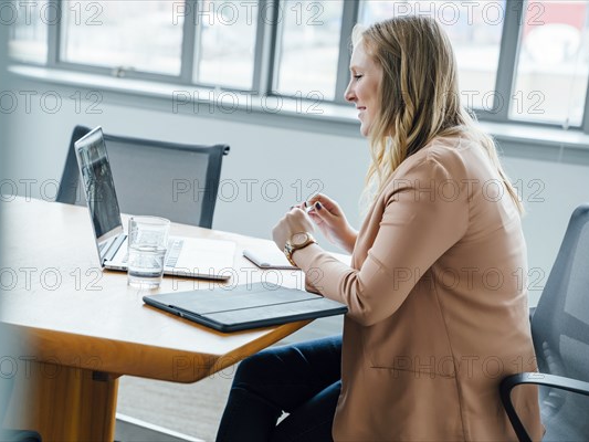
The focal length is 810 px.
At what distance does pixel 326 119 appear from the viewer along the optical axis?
3249mm

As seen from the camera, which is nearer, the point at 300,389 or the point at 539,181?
the point at 300,389

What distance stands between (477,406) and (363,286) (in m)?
0.30

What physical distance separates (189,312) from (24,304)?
0.88 ft

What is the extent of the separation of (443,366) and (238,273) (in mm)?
484

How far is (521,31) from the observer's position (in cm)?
320

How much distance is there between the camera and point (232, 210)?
135 inches

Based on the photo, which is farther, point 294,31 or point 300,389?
point 294,31

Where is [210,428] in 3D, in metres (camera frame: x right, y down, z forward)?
(-0.27, 0.65, 2.56)

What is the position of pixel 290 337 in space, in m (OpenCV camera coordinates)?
(-0.02, 0.48, 3.35)

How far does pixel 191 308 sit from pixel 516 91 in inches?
90.1

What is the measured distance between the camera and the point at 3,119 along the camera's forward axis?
0.89 ft

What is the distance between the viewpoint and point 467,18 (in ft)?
10.8

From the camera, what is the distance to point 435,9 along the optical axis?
332 cm

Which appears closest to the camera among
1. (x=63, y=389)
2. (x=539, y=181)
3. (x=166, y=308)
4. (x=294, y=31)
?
(x=166, y=308)

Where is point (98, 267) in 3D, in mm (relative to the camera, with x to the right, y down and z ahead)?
(-394, 95, 1627)

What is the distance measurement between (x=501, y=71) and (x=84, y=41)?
78.4 inches

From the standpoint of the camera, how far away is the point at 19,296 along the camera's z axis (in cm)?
137

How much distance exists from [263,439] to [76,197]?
1045 millimetres

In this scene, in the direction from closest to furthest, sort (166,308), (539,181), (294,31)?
(166,308), (539,181), (294,31)

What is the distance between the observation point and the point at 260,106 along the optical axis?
3.36 meters

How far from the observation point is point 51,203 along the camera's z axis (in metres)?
2.12

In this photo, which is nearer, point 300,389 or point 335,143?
point 300,389
